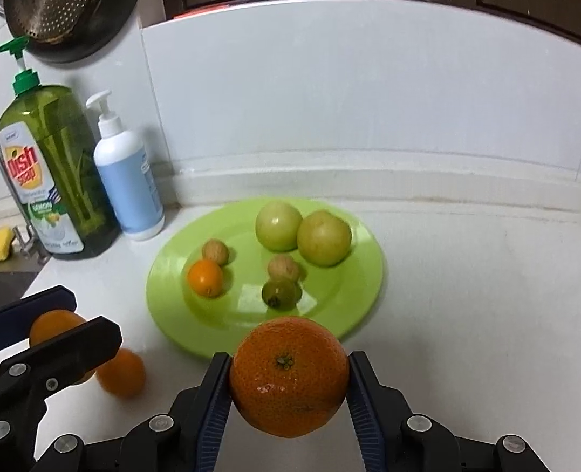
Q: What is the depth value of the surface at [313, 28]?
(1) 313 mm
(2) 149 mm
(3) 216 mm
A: 1
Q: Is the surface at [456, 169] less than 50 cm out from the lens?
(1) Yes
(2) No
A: 1
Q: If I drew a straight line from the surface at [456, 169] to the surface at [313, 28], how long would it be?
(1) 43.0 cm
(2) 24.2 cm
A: 2
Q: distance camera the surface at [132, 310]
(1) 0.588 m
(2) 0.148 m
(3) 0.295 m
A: 3
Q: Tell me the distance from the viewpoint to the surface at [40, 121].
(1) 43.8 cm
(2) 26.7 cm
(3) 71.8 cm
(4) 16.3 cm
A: 2
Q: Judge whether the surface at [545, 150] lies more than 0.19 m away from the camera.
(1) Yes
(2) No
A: 1
